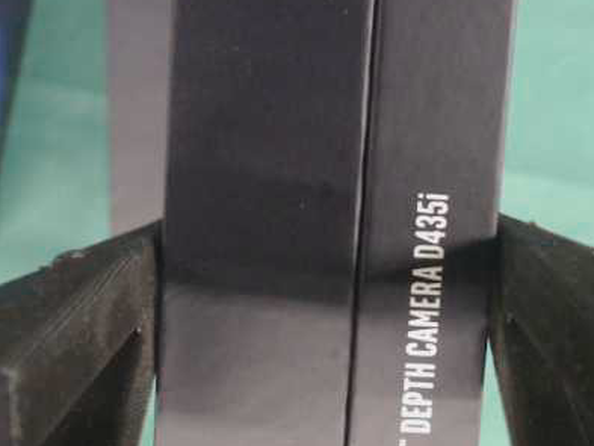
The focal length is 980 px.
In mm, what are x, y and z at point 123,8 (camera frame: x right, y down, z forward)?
(-64, -79, 364)

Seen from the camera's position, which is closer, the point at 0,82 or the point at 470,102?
the point at 470,102

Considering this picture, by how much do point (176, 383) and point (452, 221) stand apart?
46mm

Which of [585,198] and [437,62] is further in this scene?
[585,198]

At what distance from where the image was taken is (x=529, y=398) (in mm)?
129

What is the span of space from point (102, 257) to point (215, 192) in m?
0.02

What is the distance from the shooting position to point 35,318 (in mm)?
108

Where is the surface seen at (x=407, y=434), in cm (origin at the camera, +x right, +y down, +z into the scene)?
(1.7, 3.2, 14.8)

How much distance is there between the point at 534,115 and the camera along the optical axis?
0.44 metres

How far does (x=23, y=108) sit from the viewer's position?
465 mm

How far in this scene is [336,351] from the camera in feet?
0.46

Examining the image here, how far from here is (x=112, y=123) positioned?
0.37 m

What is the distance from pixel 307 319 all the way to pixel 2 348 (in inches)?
2.02

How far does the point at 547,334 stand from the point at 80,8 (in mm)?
374

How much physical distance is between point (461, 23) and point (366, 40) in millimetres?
13

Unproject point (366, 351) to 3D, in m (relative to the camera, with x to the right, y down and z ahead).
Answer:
(0.010, 0.019, 0.142)

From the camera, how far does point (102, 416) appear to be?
0.13m

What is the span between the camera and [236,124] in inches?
5.33

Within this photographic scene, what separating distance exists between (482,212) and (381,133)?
18mm

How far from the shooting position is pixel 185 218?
13.8cm
